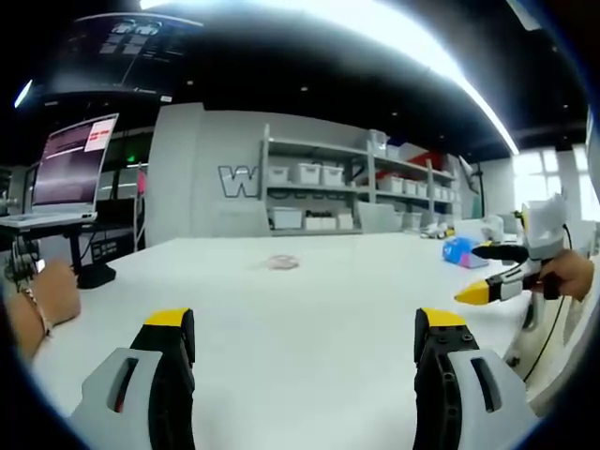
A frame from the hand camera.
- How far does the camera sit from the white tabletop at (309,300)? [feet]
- Approx. 0.9 ft.
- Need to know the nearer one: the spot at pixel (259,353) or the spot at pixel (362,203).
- The spot at pixel (259,353).
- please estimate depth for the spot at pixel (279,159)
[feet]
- Approx. 9.7 ft.
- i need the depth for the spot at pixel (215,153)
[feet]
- Approx. 8.7 ft.
